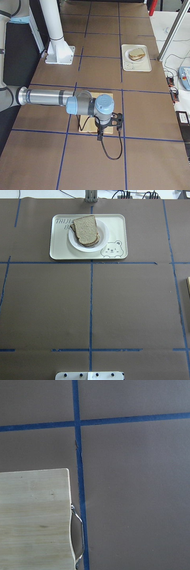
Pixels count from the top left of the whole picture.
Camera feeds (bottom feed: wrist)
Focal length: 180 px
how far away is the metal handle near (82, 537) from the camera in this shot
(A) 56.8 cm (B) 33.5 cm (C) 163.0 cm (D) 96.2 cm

(B) 33.5 cm

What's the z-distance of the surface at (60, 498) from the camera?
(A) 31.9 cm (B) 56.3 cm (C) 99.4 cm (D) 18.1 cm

(A) 31.9 cm

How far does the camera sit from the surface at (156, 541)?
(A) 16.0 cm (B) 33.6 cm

(B) 33.6 cm

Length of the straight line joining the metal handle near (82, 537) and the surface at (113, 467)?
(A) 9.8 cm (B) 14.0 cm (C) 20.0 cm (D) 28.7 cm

(B) 14.0 cm

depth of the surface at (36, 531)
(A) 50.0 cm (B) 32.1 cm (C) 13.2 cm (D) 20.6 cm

(B) 32.1 cm

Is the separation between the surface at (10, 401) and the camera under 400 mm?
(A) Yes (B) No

(A) Yes

